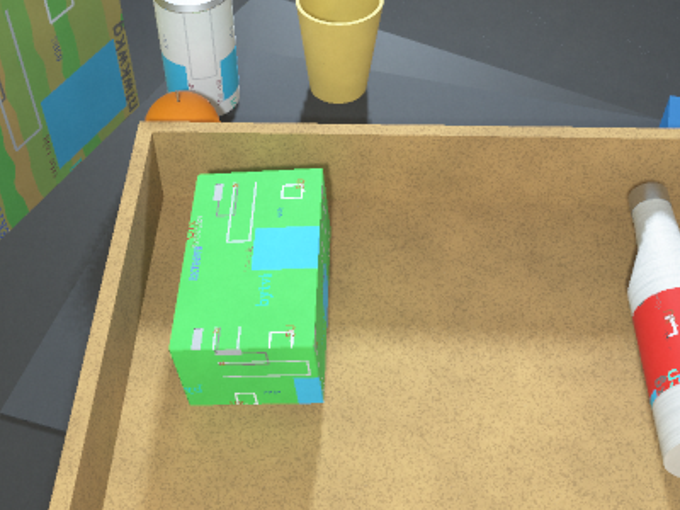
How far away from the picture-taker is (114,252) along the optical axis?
0.666 meters

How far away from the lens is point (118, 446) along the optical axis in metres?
0.645

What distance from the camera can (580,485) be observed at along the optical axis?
633 millimetres

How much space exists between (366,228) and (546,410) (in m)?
0.210

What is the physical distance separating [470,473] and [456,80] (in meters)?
0.417

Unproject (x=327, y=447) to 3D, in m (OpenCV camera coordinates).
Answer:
(-0.009, 0.131, 0.648)

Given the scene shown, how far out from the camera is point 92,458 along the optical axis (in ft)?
1.922

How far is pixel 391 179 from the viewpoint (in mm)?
786

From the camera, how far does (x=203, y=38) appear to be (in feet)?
2.635

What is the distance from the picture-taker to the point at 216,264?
0.663 metres

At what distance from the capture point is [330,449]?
64.7 cm

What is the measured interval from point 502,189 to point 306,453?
28.4cm

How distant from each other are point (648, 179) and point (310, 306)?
31.8cm

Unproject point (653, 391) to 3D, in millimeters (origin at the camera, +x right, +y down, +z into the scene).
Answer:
(206, 90, 642)

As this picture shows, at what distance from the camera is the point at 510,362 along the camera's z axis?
69.7cm

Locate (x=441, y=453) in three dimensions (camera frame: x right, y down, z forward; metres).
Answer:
(0.068, 0.134, 0.647)
